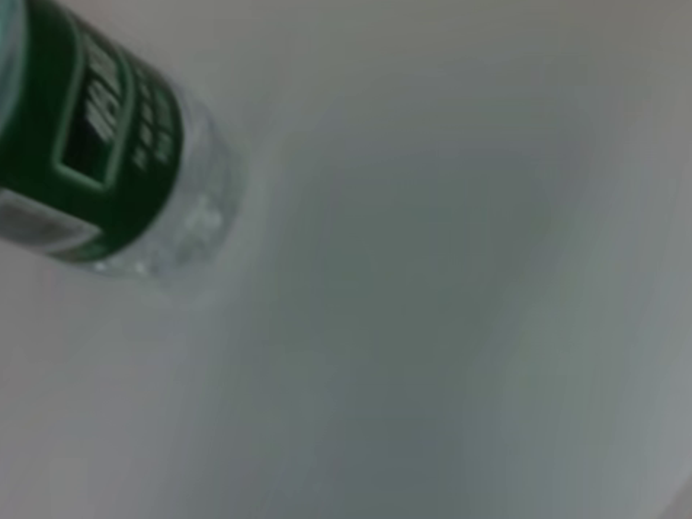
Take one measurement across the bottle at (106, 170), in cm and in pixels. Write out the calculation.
Real span ≈ 6.4 cm
Edges: (106, 37), (106, 274)
Span in pixels = 274 - 37 = 237 px
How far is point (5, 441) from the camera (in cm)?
27.5
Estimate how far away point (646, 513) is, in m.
0.209
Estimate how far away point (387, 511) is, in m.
0.230
